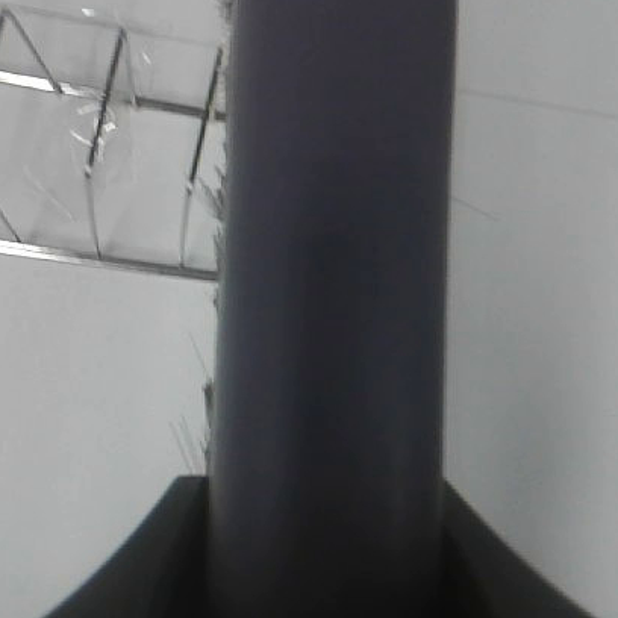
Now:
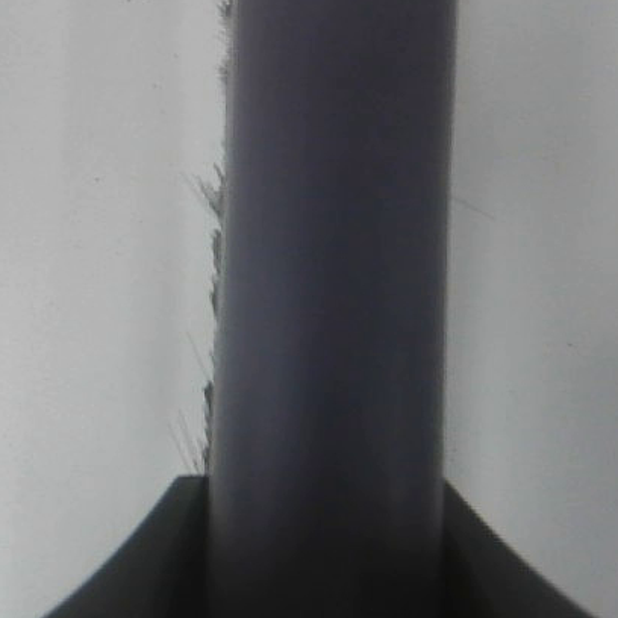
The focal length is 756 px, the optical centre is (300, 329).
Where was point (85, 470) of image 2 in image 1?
hidden
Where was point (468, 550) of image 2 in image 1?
on the gripper
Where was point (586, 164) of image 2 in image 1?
[502, 421]
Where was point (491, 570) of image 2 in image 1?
on the gripper
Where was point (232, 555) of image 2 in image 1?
on the gripper
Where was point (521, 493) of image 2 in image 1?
out of view
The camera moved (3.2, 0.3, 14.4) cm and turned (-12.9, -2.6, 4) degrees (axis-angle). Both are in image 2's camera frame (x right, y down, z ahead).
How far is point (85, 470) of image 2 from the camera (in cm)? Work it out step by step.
Match in image 1: hidden, so can't triangulate
Estimated depth ≈ 22.6 cm
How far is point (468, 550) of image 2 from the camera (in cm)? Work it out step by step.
Match in image 1: it moves with the camera, so can't triangulate
Estimated depth ≈ 9.1 cm
